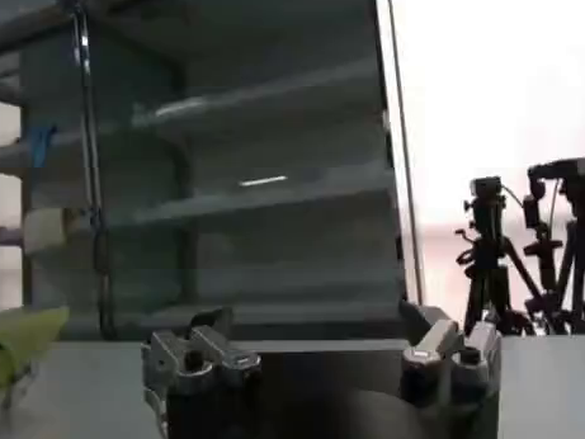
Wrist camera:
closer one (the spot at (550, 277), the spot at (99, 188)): The spot at (550, 277)
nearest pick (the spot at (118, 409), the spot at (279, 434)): The spot at (279, 434)
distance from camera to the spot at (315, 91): 1.33 meters
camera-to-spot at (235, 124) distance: 1.61 meters
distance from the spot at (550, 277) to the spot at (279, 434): 1.26 meters
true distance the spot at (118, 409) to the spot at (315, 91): 1.08 meters
